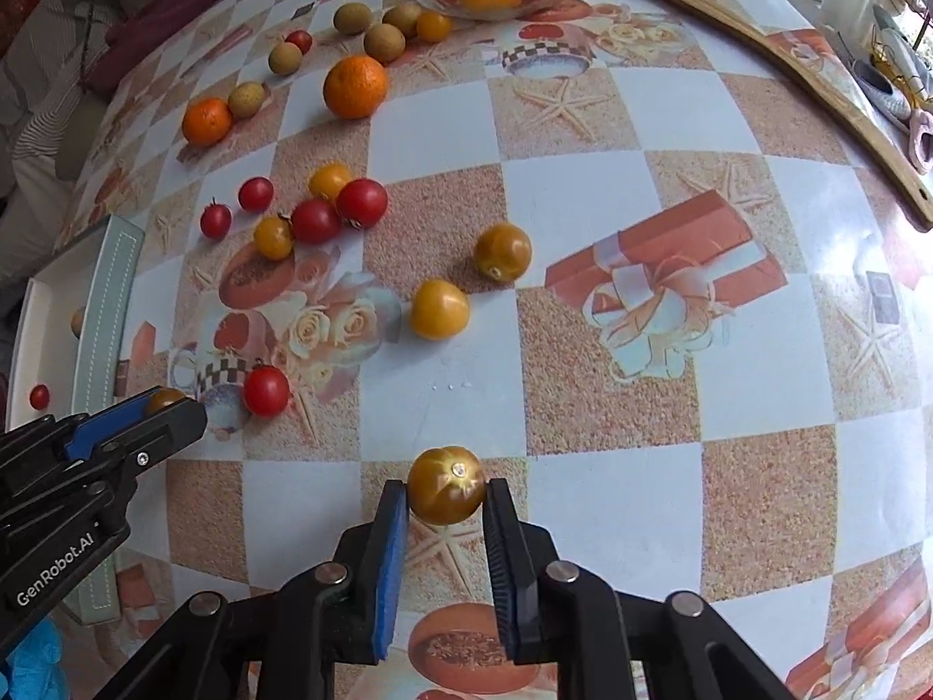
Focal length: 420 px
Prompt: Does a 4 centimetres opening suffice to grasp the yellow tomato at pixel [447, 484] across its width? Write 1 for yes and 0 for no.
Response: 1

Prompt: What distance separates the yellow tomato at pixel [447, 484] from the camera?
Response: 11.0 centimetres

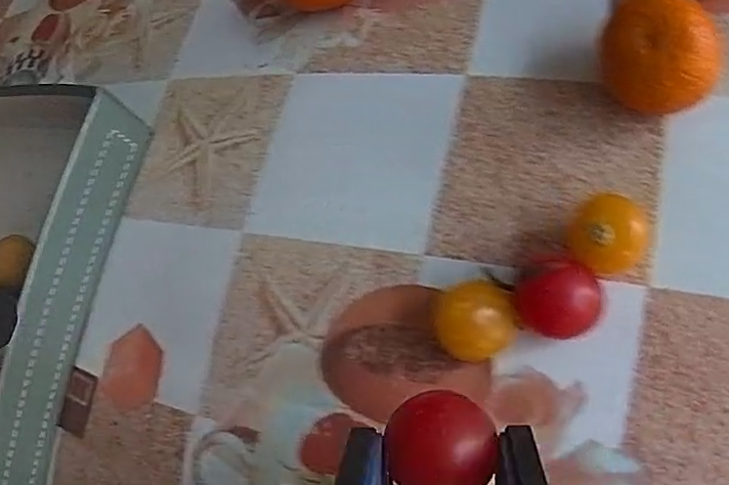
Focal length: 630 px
Prompt: Does a 5.4 centimetres opening suffice to grasp the small red tomato at pixel [556, 296] across its width? Write 1 for yes and 0 for no.
Response: 1

Prompt: What distance separates the small red tomato at pixel [556, 296] from the camera?
Response: 15.3 centimetres

